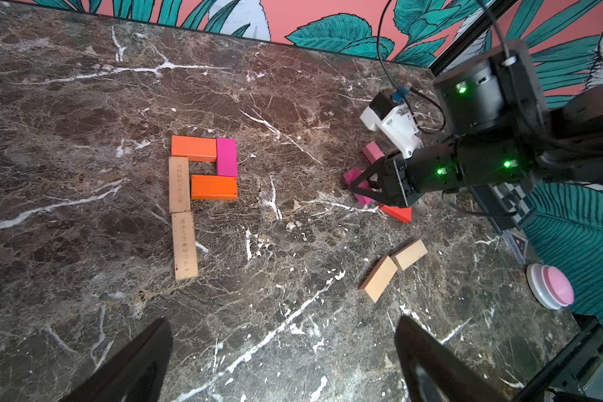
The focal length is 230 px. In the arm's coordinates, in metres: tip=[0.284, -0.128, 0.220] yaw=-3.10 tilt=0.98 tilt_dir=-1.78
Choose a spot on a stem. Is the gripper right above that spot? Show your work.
Stem: pixel (184, 246)
Going straight down, the gripper lands at: (219, 324)
Gap right in the image ≈ -0.053 m
Gap up in the image ≈ 0.078 m
Image right, in the arm's axes = (cos(yaw), sin(yaw)) = (cos(-3.10), sin(-3.10)) = (-0.999, -0.042)
Image up, in the arm's axes = (-sin(yaw), cos(yaw)) = (0.042, -0.999)
Move = gap right × image right + gap up × image up = -0.053 × (-0.999, -0.042) + 0.078 × (0.042, -0.999) = (0.056, -0.076) m
New position = tip + move = (0.284, -0.128) + (0.056, -0.076) = (0.340, -0.204) m
Length of the move = √(0.056² + (-0.076)²) = 0.094 m
Lined up (within 0.02 m)? 0.094 ≥ 0.02, so no
